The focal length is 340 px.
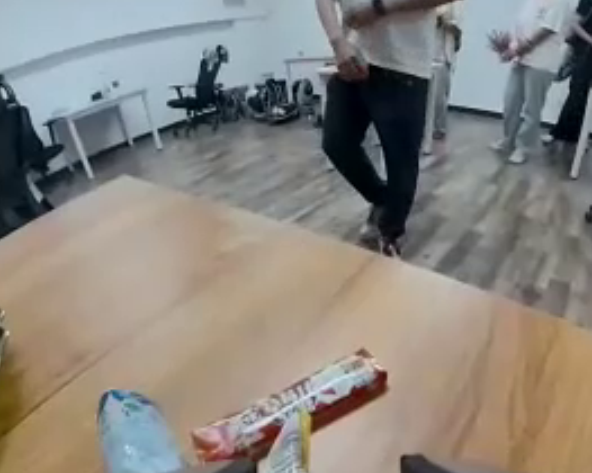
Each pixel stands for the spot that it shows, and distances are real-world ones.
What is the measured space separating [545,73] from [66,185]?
4746 millimetres

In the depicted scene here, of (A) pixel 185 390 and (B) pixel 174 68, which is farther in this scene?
(B) pixel 174 68

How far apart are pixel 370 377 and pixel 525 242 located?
1.862m

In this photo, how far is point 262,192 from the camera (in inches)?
98.26

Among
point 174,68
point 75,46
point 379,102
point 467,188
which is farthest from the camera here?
point 174,68

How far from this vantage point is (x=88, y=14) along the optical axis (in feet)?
11.926

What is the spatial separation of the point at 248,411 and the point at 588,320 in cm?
153.0

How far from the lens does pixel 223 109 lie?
16.530 feet

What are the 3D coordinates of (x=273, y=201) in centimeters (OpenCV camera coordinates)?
(-15.3, -24.0, 234.9)

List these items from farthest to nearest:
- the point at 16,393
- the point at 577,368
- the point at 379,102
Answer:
the point at 379,102
the point at 16,393
the point at 577,368

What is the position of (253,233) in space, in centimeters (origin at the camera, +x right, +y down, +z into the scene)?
(-4.8, -0.4, 38.1)

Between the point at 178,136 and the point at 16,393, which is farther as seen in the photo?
the point at 178,136

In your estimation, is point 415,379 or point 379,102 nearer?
point 415,379

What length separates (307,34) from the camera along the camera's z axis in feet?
16.578

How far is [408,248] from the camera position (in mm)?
1671

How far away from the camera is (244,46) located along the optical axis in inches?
214.20

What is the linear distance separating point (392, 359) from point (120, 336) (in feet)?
0.716

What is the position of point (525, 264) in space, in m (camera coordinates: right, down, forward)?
(1.109, 0.104, 1.446)

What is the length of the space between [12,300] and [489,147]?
3.587m

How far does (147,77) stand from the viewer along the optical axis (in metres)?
4.492

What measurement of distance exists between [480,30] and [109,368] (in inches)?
192.37

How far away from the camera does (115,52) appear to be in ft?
13.330

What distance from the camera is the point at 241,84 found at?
18.487ft
